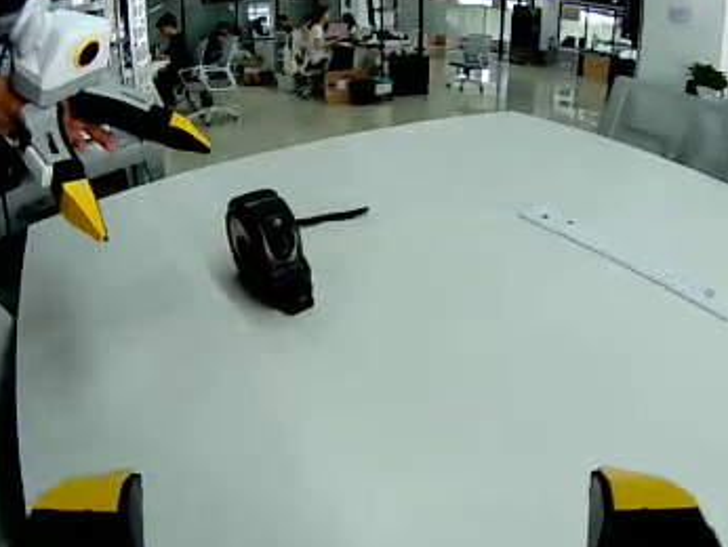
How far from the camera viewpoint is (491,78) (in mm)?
4894

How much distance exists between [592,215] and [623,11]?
19.901 ft

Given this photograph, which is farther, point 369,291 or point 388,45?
point 388,45

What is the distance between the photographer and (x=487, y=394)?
29.3 centimetres

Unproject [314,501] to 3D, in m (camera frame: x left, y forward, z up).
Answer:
(0.028, 0.226, -0.128)

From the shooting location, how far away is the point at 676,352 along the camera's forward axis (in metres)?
0.315

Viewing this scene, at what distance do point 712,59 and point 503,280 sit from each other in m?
5.390

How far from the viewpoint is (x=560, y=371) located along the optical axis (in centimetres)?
30.8

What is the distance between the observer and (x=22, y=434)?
242 millimetres

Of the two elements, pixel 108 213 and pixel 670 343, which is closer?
pixel 670 343

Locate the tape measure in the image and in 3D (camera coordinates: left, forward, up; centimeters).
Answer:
(272, 247), at (7.5, 35.9, 2.1)

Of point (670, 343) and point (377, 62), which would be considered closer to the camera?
point (670, 343)

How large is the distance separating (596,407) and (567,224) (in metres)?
0.307

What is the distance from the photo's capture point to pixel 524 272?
42.6cm

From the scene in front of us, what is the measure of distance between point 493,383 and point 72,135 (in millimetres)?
383

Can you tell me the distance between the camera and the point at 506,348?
333 millimetres

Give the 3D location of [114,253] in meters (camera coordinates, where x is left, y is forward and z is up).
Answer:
(0.292, 0.464, 0.023)

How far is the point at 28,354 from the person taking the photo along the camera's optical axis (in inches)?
12.36
